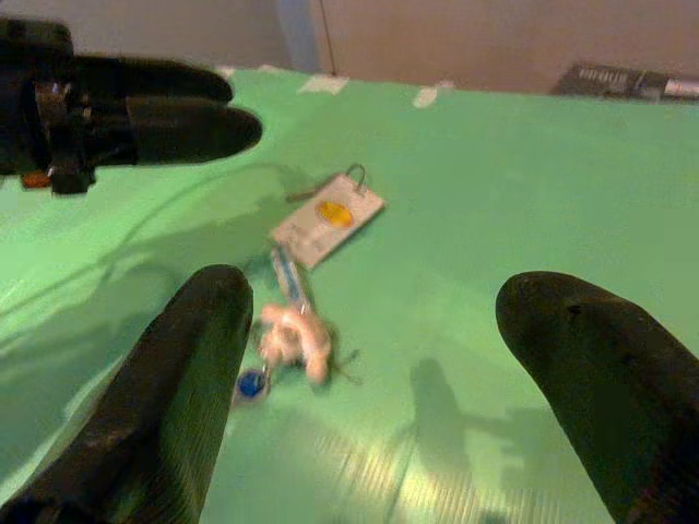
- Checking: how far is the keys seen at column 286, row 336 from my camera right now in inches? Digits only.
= 9.8
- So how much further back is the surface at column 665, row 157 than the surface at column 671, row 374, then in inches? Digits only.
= 9.6
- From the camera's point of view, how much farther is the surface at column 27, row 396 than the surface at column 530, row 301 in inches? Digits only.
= 7.2
